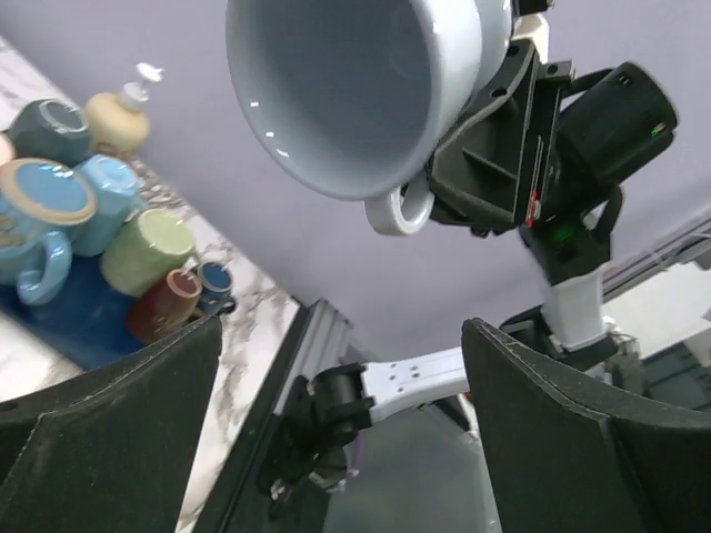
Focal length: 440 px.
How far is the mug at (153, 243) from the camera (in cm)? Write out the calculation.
Physical size: about 11.9 cm
Edges: (105, 280), (183, 222)
Apparent size = sqrt((183 - 105)^2 + (280 - 222)^2) = 97 px
Distance = focal length * physical size / apparent size = 440 * 11.9 / 97 = 54.0 cm
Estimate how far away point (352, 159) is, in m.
0.17
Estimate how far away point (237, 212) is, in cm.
80.1
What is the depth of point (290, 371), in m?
0.69
